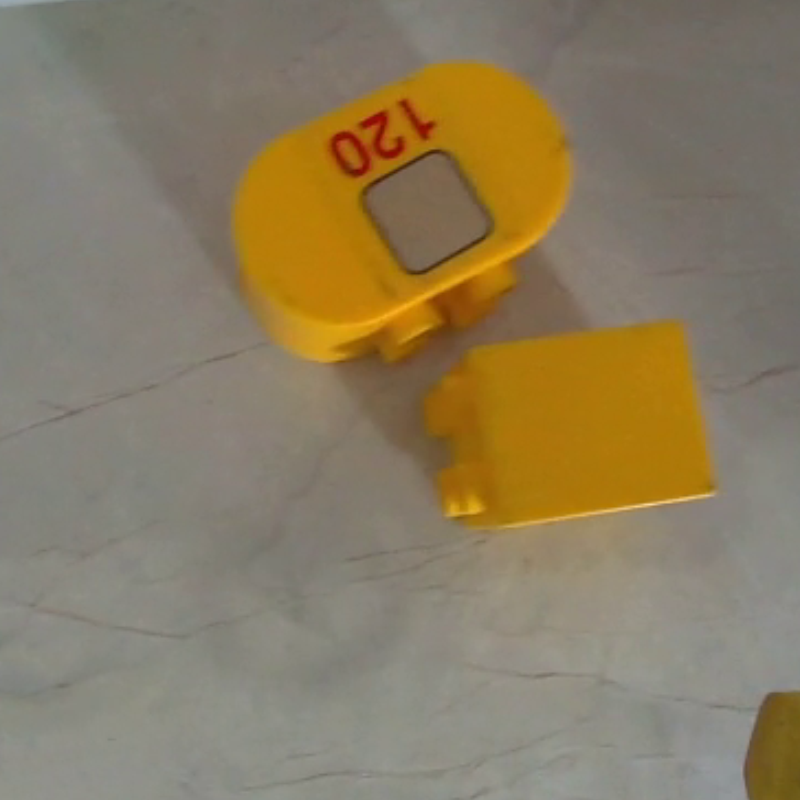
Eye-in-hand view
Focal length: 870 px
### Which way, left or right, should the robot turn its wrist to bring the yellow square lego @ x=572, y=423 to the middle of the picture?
Right.

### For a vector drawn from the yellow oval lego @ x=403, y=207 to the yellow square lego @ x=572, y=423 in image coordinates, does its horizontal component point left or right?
Right.

